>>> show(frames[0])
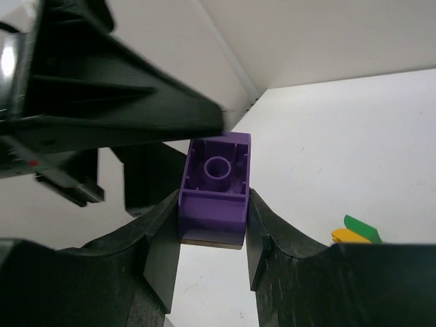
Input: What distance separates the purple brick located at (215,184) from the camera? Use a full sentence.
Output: Seen from the camera, the purple brick located at (215,184) lies at a depth of 13.3 cm.
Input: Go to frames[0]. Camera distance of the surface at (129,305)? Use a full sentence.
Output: The depth of the surface at (129,305) is 6.7 cm.
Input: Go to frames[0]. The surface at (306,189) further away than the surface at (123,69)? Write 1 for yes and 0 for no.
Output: 1
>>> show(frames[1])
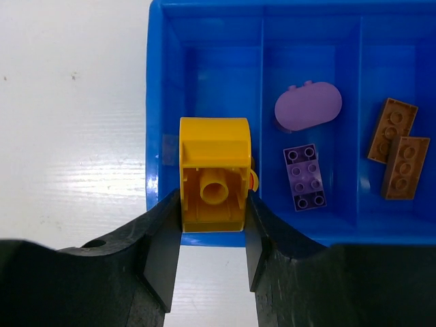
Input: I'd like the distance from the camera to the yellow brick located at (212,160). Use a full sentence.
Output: By my estimate, the yellow brick located at (212,160) is 12.1 cm from the camera.
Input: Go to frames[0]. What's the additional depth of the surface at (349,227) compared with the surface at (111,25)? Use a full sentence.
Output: Depth-wise, the surface at (349,227) exceeds the surface at (111,25) by 16.0 cm.
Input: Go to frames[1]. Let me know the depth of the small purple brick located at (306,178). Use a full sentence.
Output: The small purple brick located at (306,178) appears at a camera distance of 26.4 cm.
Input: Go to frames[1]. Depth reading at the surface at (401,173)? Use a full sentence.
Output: By my estimate, the surface at (401,173) is 26.0 cm from the camera.
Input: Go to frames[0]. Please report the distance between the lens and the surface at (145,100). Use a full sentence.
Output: The surface at (145,100) appears at a camera distance of 11.9 cm.
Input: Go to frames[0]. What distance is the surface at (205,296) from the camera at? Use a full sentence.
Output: Measured from the camera, the surface at (205,296) is 46.2 cm away.
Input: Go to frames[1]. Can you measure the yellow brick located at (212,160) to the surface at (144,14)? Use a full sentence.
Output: The yellow brick located at (212,160) and the surface at (144,14) sit about 25.0 cm from each other.
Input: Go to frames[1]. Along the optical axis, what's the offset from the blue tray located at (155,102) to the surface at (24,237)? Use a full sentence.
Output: The extra depth of the surface at (24,237) over the blue tray located at (155,102) is 8.9 cm.
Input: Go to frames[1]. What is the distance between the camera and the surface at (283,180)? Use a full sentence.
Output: The scene depth at the surface at (283,180) is 28.4 cm.
